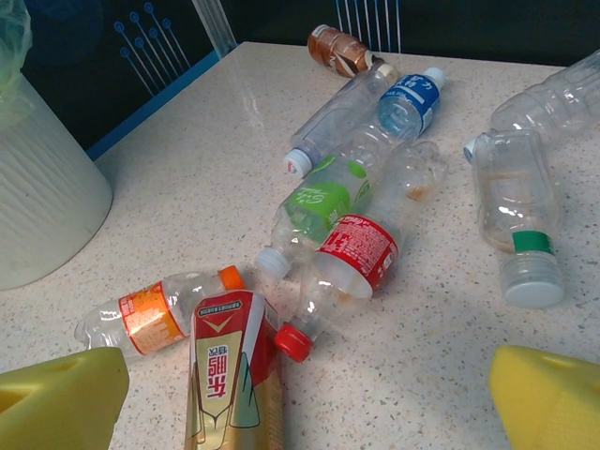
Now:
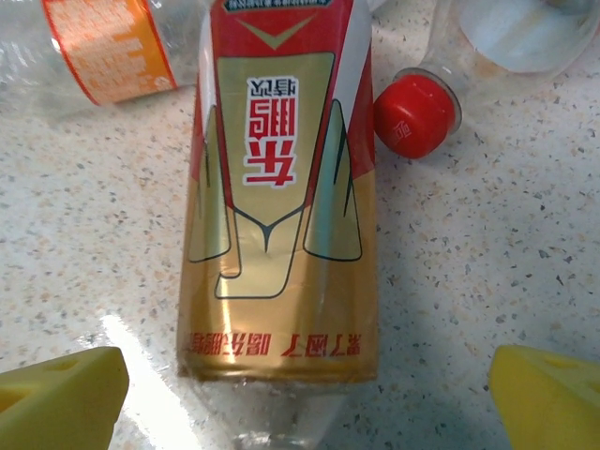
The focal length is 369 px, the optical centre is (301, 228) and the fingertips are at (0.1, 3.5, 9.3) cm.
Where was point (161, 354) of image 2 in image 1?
out of view
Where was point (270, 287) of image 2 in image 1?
[216, 444]
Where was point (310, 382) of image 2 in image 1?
out of view
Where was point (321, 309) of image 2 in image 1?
out of view
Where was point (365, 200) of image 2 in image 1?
[261, 395]
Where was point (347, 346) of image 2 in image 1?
out of view
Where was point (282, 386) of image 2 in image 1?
out of view
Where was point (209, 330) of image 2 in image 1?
out of view
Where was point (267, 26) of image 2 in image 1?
[215, 321]
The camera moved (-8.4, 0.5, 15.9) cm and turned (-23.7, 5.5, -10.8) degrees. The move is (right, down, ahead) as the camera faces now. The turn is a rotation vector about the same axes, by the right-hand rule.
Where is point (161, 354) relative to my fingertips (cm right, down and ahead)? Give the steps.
Same point in image 1: out of view, so can't triangulate
Estimated depth ≈ 15.8 cm
Right of the camera = (x - centre x) × depth / focal length = (161 - 301) × 15.8 / 369 = -6.0 cm
Down from the camera = (y - centre y) × depth / focal length = (354 - 228) × 15.8 / 369 = 5.4 cm
Offset = (right, down, depth) - fingertips = (-6.0, 5.4, 15.8) - (0.1, 3.5, 9.3) = (-6.1, 1.9, 6.5) cm
Between the fingers? no
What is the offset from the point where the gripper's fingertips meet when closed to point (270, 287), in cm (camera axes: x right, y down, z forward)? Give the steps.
Same point in image 1: (216, 444)
Lens distortion: small
Corrected for the turn = (216, 444) rotated by (23.7, -5.5, 10.8) degrees = (169, 255)
Parallax in x = 169 - 270 = -101 px
Pixels from centre = 169 - 301 = -132 px
Depth = (focal length × move right - pixels from centre × move ahead) / parallax = (369 × (-8.4) - (-132) × 15.9) / (-101) = (-3099.6 - (-2098.8)) / (-101) = -1000.8 / (-101) = 9.9 cm
Right of the camera = (x - centre x) × depth / focal length = (270 - 301) × 9.9 / 369 = -0.8 cm
Down from the camera = (y - centre y) × depth / focal length = (287 - 228) × 9.9 / 369 = 1.6 cm
Offset = (right, down, depth) - fingertips = (-0.8, 1.6, 9.9) - (0.1, 3.5, 9.3) = (-0.9, -1.9, 0.6) cm
Between the fingers? maybe
